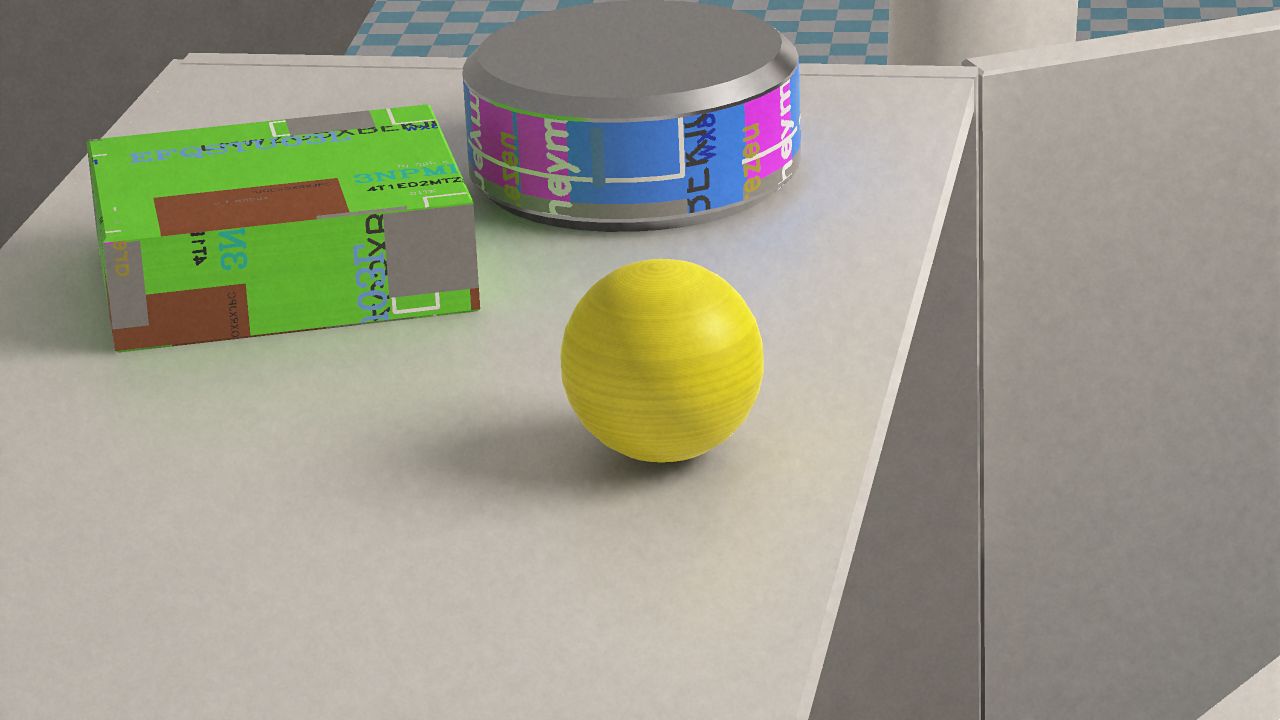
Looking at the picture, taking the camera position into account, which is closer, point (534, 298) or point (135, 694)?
point (135, 694)

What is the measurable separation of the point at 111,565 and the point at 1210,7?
3.890 ft

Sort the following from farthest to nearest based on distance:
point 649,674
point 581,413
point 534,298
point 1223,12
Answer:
point 1223,12
point 534,298
point 581,413
point 649,674

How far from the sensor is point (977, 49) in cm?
115.0

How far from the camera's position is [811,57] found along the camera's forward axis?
1.77 metres

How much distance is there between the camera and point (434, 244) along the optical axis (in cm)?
82.2

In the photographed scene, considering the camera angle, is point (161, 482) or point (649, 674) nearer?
point (649, 674)

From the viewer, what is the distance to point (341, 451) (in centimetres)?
76.3

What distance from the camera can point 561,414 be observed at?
0.78 m

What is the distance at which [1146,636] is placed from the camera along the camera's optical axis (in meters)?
1.06

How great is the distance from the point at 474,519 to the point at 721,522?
0.05m

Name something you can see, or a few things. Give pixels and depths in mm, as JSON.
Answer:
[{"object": "can", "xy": [632, 115], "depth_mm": 859}, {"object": "box", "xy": [281, 227], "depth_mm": 813}]

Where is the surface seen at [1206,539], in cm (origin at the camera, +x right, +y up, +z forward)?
(16.9, -5.3, 105.6)

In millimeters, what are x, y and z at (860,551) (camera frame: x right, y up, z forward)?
(64, -56, 1033)

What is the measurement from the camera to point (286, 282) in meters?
0.82

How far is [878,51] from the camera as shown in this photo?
177.0 centimetres

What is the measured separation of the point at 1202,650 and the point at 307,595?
44.0cm

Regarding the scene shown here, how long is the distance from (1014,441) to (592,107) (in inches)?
8.53
